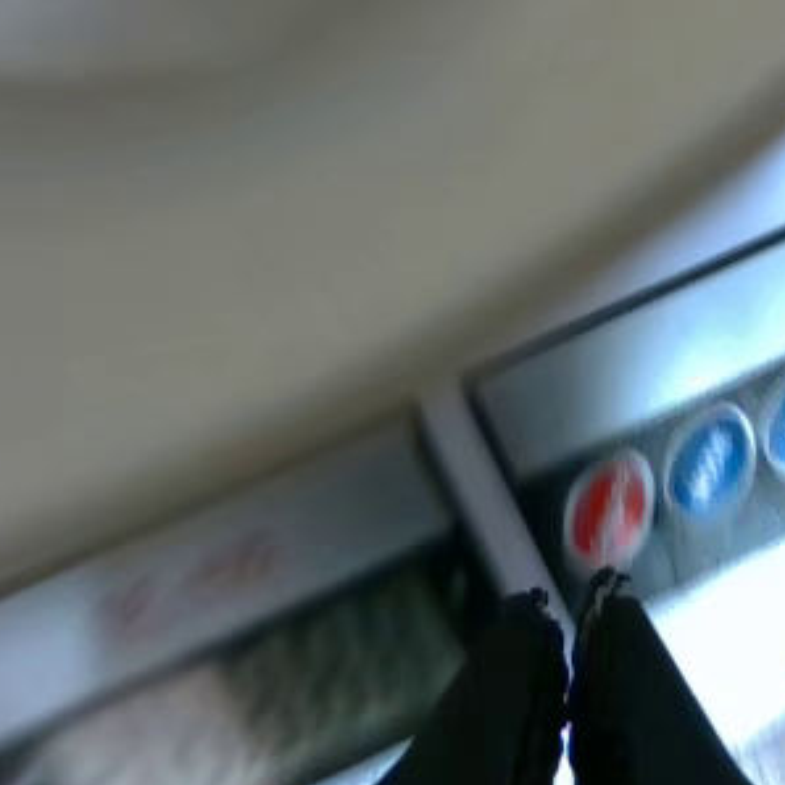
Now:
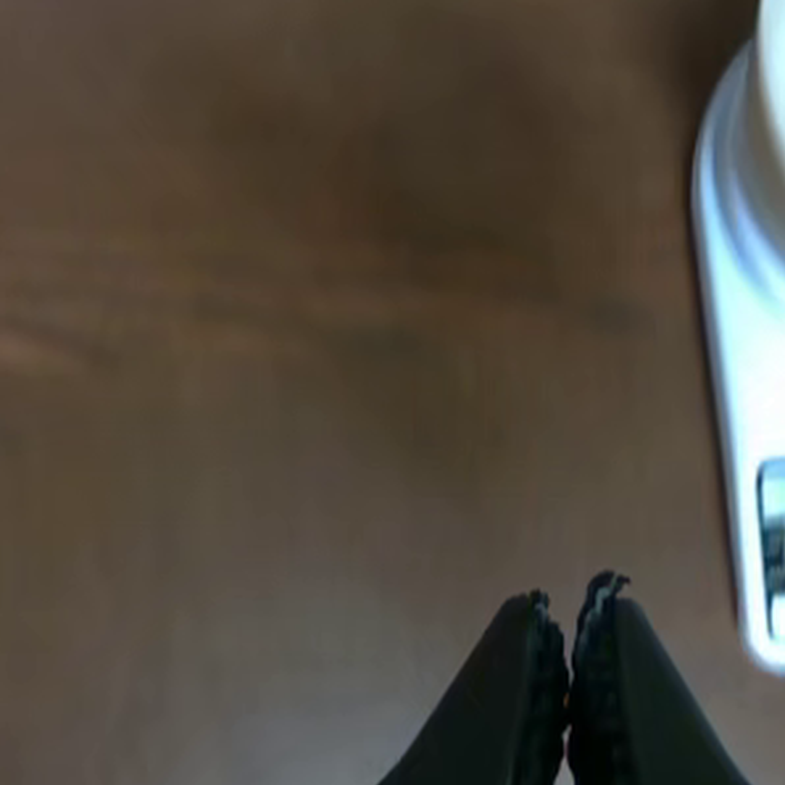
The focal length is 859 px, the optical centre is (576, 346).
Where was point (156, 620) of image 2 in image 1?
out of view
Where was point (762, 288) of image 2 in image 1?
out of view
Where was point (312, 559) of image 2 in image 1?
out of view
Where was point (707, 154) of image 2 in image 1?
out of view
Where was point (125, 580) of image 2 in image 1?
out of view
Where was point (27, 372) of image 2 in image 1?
out of view
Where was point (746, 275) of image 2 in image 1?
out of view
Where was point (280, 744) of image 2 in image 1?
out of view
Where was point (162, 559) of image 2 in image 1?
out of view
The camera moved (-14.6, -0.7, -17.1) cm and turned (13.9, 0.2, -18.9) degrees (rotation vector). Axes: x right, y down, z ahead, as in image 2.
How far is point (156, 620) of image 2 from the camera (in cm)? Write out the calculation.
Match in image 1: out of view, so can't triangulate
Depth ≈ 25.2 cm
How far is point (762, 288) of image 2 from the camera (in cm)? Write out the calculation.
Match in image 1: out of view, so can't triangulate
Depth ≈ 26.8 cm
